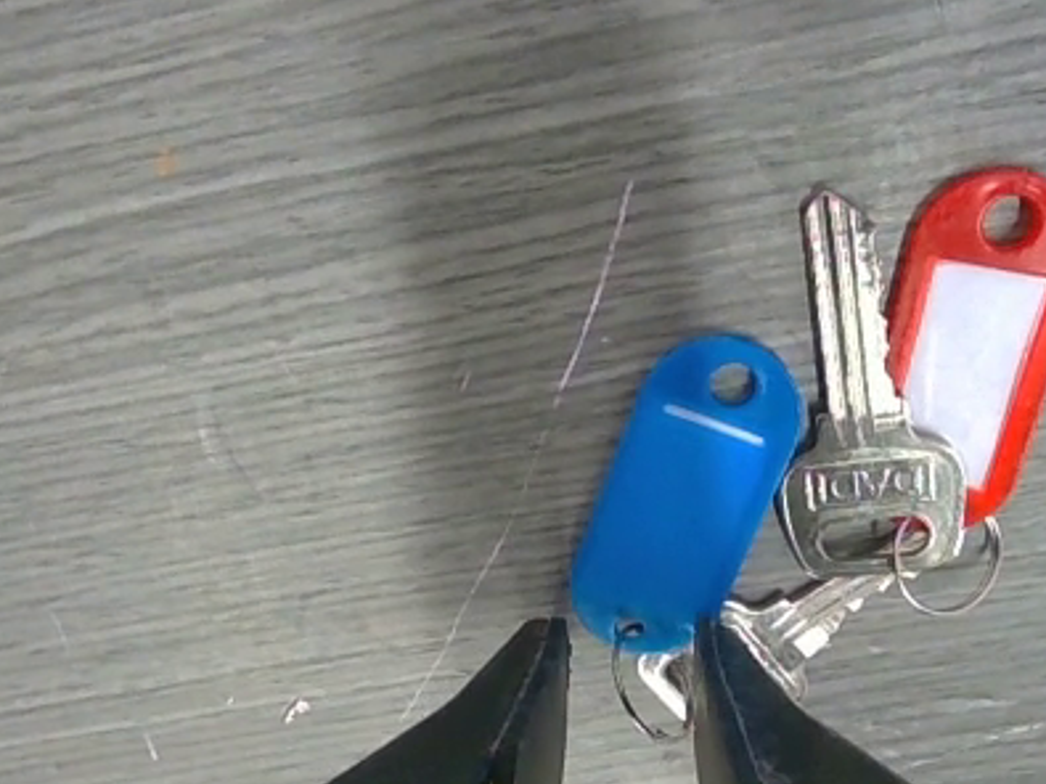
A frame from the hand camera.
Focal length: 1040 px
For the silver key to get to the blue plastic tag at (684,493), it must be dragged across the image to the left.
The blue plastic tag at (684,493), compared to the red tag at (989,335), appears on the left side in the image.
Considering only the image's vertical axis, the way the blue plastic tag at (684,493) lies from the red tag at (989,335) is down.
